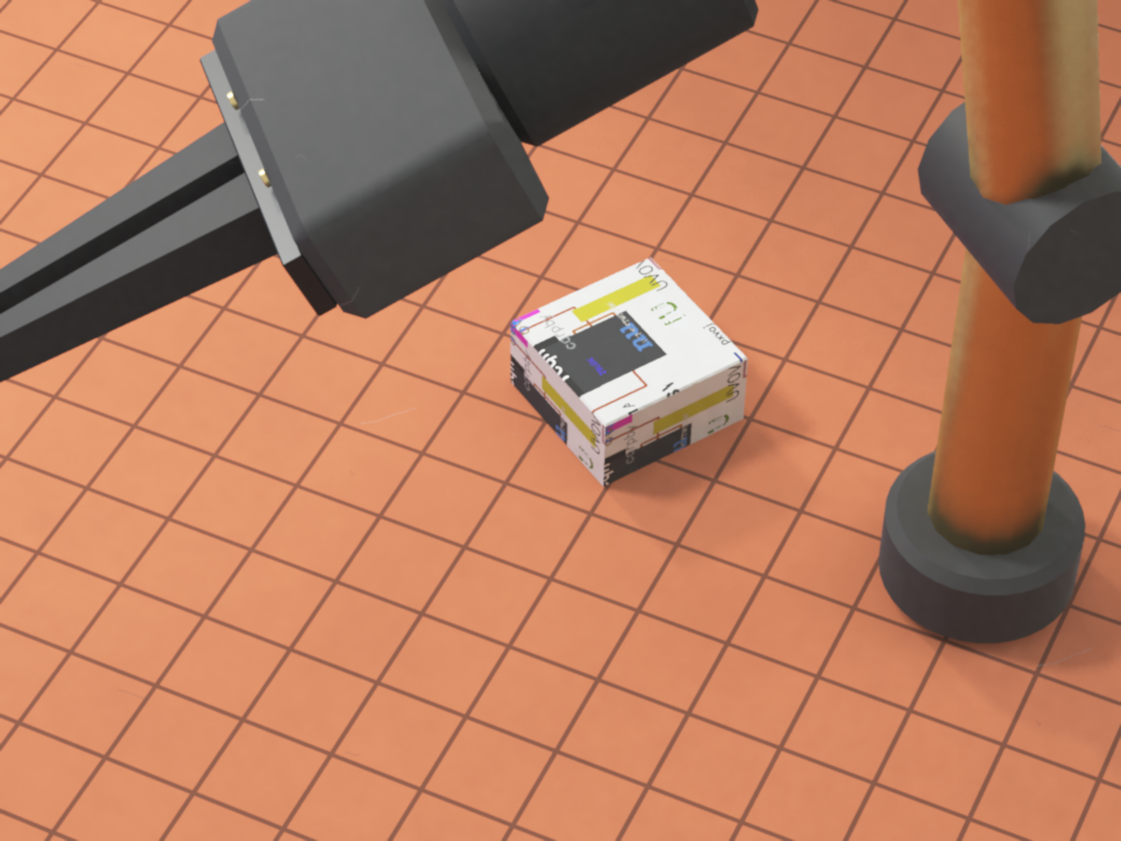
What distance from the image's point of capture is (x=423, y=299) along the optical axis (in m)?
1.271

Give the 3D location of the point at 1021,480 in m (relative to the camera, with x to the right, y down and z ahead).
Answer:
(0.160, 0.021, 1.110)

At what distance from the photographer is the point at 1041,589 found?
1135 millimetres

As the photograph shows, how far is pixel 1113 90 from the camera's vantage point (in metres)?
1.361

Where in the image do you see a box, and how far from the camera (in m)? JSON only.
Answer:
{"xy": [628, 371], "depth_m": 1.197}

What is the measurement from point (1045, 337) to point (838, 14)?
36.9cm

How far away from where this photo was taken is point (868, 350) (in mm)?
1254

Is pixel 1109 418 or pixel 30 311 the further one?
pixel 1109 418

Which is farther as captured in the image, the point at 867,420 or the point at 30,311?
the point at 867,420

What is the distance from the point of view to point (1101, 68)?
1.371 metres

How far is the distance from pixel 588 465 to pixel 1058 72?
1.000ft

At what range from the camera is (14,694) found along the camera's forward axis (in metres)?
1.134

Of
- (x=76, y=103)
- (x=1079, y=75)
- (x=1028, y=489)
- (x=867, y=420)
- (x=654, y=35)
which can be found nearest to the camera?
(x=654, y=35)

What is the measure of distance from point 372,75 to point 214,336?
435mm

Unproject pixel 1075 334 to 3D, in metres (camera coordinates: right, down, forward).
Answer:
(0.172, -0.029, 1.070)

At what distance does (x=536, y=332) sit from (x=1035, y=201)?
260 mm

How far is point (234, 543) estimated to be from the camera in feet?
3.882

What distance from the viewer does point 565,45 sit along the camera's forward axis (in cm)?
82.4
